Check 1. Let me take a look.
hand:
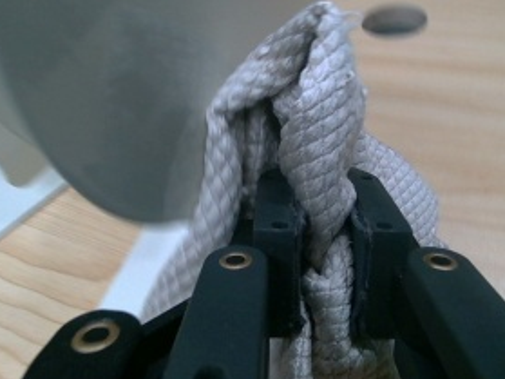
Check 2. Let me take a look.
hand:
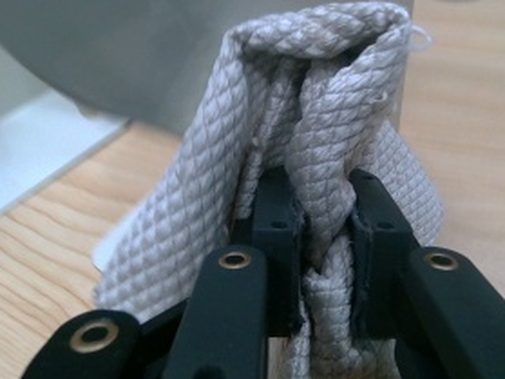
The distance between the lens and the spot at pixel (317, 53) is 87mm.
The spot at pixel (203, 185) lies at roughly 94mm from the camera.
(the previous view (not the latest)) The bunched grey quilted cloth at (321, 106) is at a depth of 83mm.
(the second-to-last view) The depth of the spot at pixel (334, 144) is 85mm.
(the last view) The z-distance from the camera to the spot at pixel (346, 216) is 87mm.
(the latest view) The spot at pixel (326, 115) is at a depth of 83mm.
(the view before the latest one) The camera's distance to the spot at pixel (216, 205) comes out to 94mm.
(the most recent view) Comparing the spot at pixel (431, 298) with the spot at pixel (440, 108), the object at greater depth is the spot at pixel (440, 108).
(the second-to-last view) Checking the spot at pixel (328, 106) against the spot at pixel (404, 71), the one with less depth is the spot at pixel (328, 106).
